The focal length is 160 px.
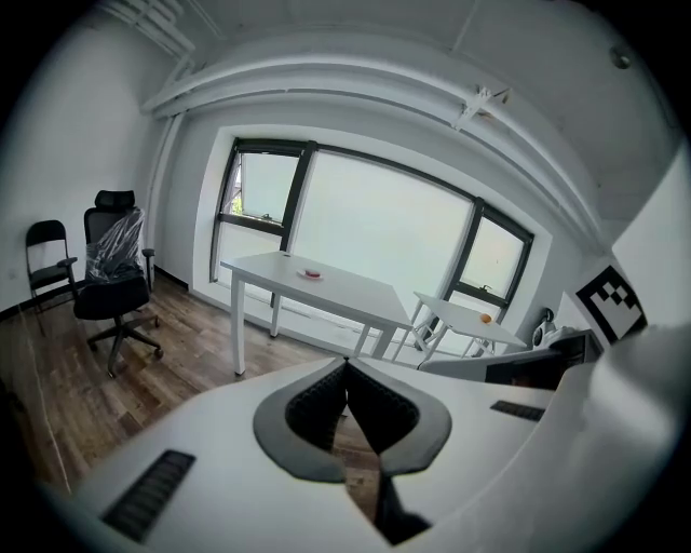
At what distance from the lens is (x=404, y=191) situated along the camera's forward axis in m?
1.338

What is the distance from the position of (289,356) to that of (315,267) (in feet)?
2.555

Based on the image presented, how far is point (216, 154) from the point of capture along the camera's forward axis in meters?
1.132

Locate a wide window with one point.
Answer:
[378,227]

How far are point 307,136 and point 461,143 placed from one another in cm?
127.0

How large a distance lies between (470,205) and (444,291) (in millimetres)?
888

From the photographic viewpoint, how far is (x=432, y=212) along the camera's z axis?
1.351m

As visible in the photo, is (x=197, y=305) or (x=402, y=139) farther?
(x=197, y=305)

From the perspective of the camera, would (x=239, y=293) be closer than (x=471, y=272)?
Yes

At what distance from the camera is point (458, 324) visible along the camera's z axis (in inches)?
31.83

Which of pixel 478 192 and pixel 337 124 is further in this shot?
pixel 478 192

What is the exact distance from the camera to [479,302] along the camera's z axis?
1502mm

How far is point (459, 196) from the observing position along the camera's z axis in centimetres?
127.0

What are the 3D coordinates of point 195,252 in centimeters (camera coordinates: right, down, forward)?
(-155.2, -24.6, 134.7)

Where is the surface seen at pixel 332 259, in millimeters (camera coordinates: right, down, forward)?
(-122, -153, 1548)

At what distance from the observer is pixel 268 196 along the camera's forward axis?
1.605 metres

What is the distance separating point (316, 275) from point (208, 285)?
5.463ft

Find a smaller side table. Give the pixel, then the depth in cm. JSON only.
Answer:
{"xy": [459, 314], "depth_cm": 98.7}

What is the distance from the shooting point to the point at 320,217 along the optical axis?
1.469m
